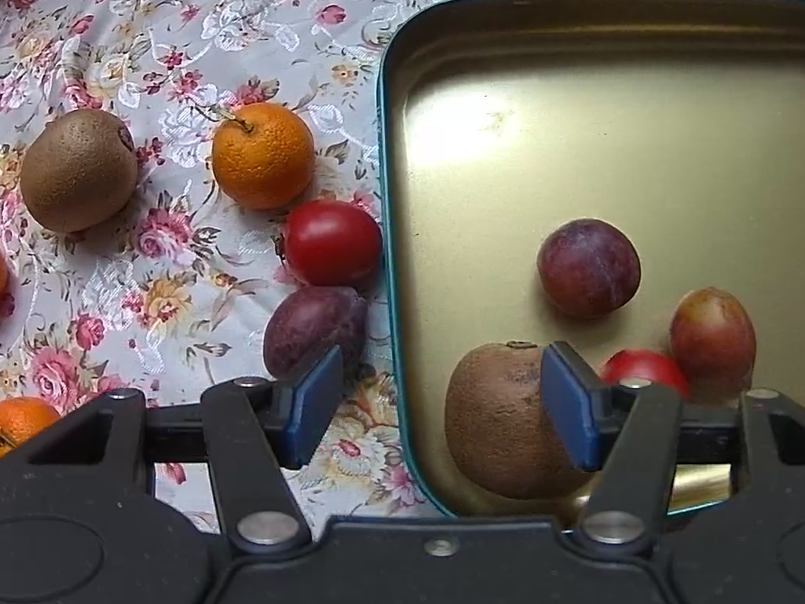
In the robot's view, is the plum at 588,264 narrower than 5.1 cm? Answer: Yes
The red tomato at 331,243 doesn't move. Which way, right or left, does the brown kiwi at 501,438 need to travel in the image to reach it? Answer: Left
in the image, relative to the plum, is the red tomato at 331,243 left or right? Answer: Left
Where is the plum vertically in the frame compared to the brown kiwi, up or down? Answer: Up
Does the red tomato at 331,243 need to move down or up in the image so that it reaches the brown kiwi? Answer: Down
